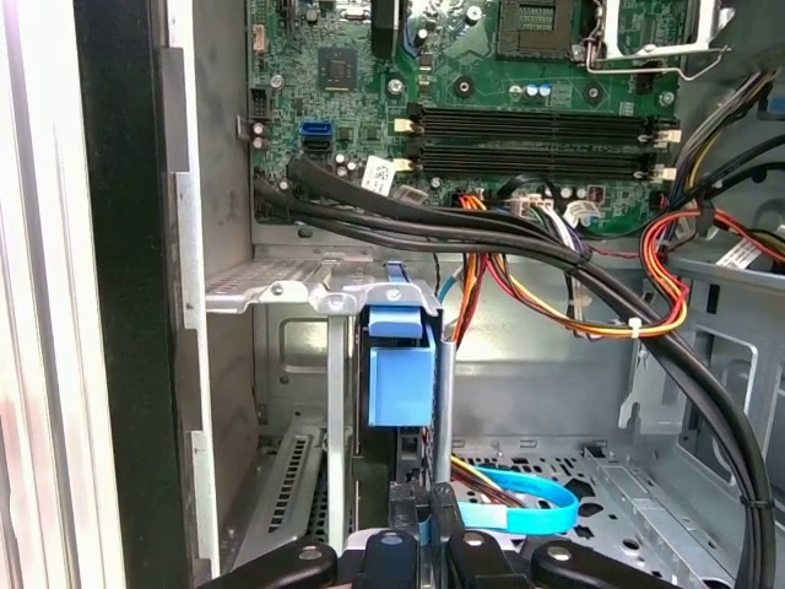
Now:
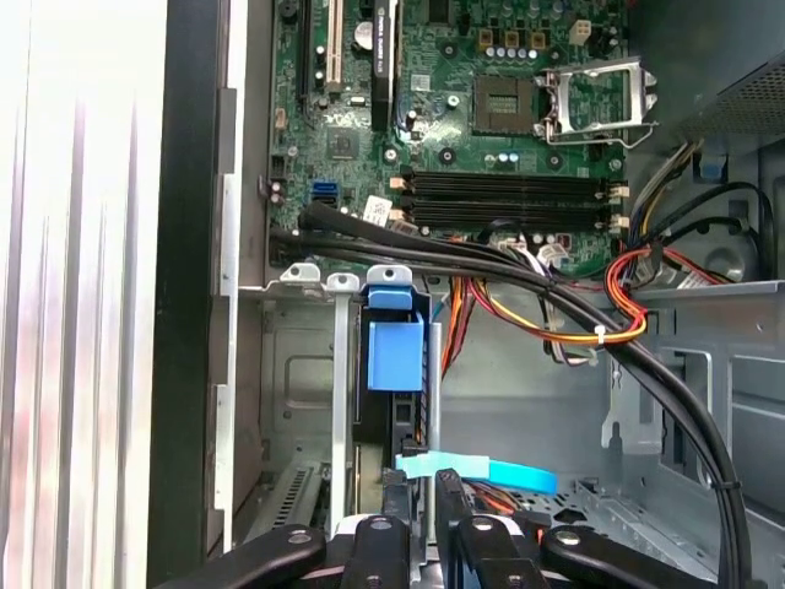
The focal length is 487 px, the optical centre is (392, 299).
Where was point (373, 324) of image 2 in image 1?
[375, 353]
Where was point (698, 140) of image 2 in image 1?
[775, 69]
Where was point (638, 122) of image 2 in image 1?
[704, 46]
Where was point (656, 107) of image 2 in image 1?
[732, 26]
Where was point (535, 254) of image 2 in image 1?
[562, 212]
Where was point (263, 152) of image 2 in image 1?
[240, 82]
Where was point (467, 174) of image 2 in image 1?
[488, 112]
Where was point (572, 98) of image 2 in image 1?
[623, 9]
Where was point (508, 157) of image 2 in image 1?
[538, 89]
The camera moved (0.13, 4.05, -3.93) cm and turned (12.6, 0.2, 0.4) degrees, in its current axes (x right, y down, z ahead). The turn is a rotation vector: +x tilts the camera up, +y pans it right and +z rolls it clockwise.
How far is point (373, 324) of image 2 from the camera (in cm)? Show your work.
Same point in image 1: (375, 353)
Lens distortion: small
Without the rotation = (375, 353) rotated by (-12.6, -0.2, -0.4) degrees = (373, 466)
Parallax in y = 466 - 324 = 142 px
Pixels from centre = 466 - 299 = 167 px
Depth = (focal length * move down - pixels from centre * move ahead) / parallax = (487 * 4.05 - 167 * (-3.93)) / 142 = (1972.35 - (-656.31)) / 142 = 2628.66 / 142 = 18.5 cm
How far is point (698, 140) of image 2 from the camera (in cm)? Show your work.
Same point in image 1: (775, 69)
Lens distortion: small
Without the rotation = (775, 69) rotated by (-12.6, -0.2, -0.4) degrees = (743, 187)
Parallax in y = 187 - 140 = 47 px
Pixels from centre = 187 - 299 = -112 px
Depth = (focal length * move down - pixels from centre * move ahead) / parallax = (487 * 4.05 - (-112) * (-3.93)) / 47 = (1972.35 - 440.16) / 47 = 1532.19 / 47 = 32.6 cm
